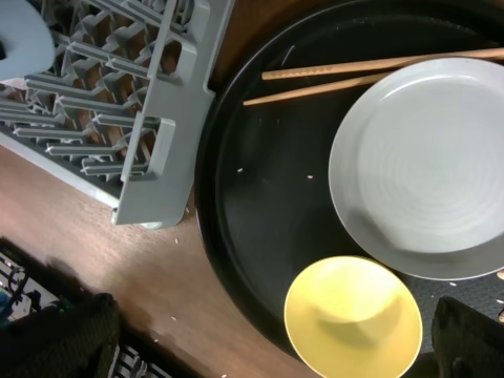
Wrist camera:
gripper tip distance to the round black tray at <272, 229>	27.5 cm
gripper tip distance to the chopstick at <394, 62>	27.1 cm
gripper tip distance to the plate at <452, 156>	26.6 cm
